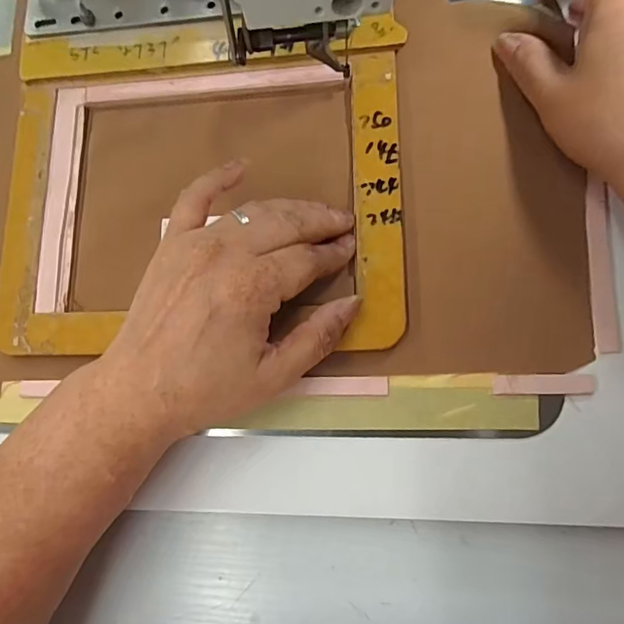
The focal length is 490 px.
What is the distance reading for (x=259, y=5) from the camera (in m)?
0.216

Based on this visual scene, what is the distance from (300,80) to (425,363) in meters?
0.186

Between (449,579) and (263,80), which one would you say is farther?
(263,80)

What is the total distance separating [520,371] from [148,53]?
0.951 ft

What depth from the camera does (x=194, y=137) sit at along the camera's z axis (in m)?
0.304

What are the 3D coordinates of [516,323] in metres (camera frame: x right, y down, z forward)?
(0.108, 0.007, 0.265)

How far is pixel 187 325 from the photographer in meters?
0.211

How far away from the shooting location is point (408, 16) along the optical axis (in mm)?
310

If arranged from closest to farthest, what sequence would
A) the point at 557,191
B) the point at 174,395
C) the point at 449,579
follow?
the point at 174,395
the point at 449,579
the point at 557,191

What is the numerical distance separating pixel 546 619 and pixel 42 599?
9.67 inches

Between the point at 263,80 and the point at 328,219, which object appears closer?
the point at 328,219

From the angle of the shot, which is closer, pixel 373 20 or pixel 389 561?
pixel 389 561

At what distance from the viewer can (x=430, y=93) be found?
301mm

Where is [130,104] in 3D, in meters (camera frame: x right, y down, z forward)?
(-0.115, -0.130, 0.313)

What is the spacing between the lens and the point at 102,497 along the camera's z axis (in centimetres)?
20.4

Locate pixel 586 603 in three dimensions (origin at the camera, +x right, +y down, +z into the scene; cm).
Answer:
(13.8, 14.8, 24.4)

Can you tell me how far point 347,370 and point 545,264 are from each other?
0.395 ft

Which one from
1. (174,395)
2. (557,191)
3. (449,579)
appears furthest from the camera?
(557,191)

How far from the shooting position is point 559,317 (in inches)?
10.43

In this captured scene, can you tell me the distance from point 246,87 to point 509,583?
0.318 m

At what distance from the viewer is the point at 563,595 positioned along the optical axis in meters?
0.247

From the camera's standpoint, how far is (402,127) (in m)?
0.297

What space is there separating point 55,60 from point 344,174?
203mm
